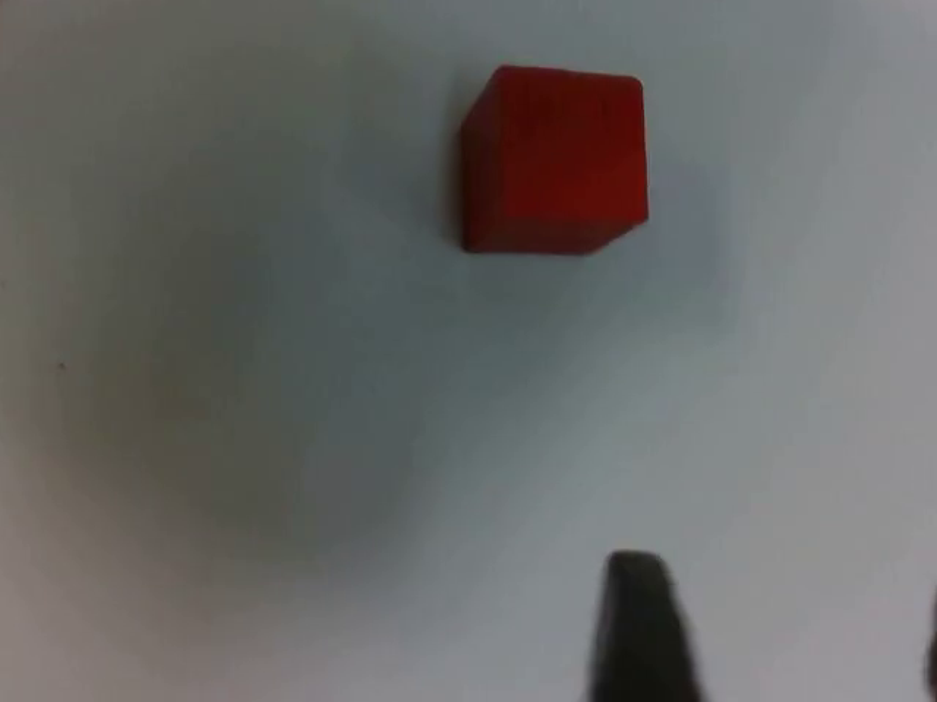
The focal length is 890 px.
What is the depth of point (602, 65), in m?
0.35
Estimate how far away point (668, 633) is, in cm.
9.5
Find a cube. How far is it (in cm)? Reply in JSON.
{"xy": [557, 157], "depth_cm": 28.5}
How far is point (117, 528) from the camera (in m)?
0.28
